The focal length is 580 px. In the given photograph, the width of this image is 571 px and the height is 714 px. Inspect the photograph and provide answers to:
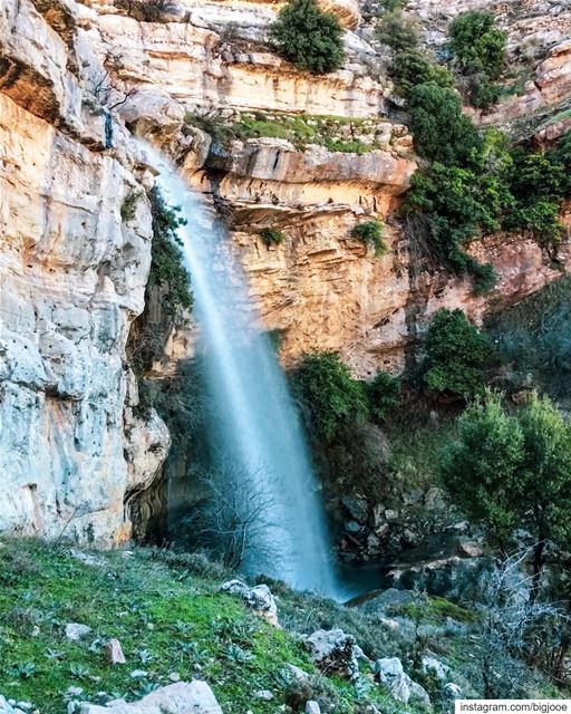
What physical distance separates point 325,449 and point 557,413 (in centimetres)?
978

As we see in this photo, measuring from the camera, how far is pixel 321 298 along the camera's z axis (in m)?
23.3

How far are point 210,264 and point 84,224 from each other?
8.20 meters

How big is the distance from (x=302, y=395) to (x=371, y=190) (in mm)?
8721

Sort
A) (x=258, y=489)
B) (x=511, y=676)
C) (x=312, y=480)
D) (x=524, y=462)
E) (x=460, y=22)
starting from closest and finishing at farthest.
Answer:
1. (x=511, y=676)
2. (x=524, y=462)
3. (x=258, y=489)
4. (x=312, y=480)
5. (x=460, y=22)

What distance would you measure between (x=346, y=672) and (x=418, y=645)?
3627mm

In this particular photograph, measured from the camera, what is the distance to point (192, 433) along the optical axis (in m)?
18.7

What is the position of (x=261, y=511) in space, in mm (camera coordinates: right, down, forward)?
(-657, 4235, 16000)

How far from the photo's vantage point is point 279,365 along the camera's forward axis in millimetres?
22531

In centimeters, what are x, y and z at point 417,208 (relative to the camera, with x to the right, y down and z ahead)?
(554, -624, 2447)

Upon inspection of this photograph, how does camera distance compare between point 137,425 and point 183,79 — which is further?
point 183,79

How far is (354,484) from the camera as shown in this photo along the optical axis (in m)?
22.0

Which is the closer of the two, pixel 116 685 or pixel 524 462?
pixel 116 685

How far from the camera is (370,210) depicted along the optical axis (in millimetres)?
23500

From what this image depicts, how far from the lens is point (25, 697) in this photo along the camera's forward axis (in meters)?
4.22

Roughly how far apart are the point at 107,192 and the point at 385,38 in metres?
21.3

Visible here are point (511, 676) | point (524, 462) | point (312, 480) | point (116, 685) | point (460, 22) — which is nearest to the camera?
point (116, 685)

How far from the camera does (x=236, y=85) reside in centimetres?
2269

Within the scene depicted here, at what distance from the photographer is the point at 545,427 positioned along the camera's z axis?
42.9 feet

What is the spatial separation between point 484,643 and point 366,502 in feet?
45.0

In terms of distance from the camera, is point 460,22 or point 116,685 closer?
point 116,685

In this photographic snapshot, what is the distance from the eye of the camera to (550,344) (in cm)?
2378

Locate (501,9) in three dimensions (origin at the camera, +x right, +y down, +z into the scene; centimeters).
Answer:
(1295, -2085, 3503)
